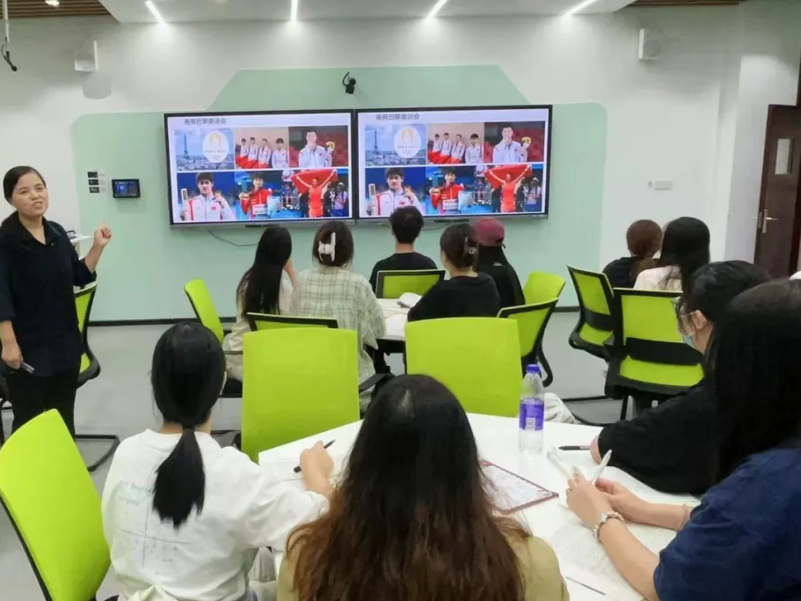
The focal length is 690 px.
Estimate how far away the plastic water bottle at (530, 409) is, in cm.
199.0
